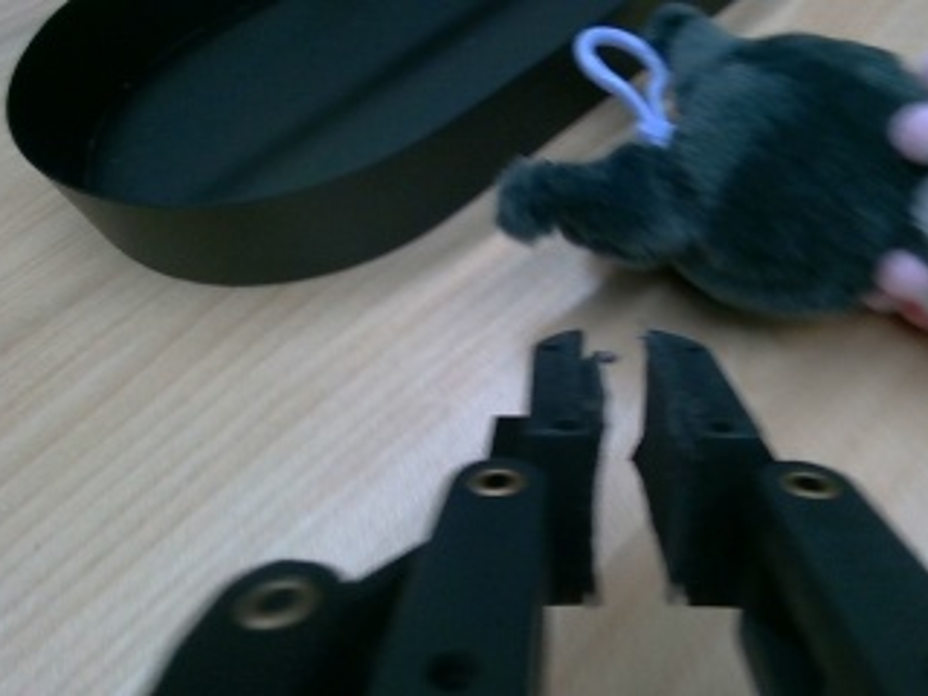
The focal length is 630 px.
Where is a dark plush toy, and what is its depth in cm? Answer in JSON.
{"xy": [761, 207], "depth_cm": 12.6}
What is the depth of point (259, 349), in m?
0.16
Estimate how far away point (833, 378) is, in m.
0.15
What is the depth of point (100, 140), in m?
0.21
